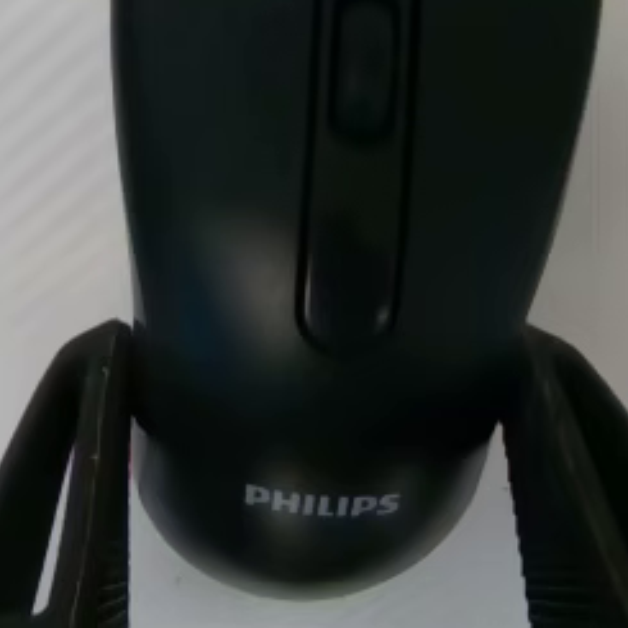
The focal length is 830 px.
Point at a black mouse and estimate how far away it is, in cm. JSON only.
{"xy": [355, 57], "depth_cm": 8.9}
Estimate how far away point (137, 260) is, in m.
0.104
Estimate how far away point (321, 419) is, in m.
0.102
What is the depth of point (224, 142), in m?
0.092
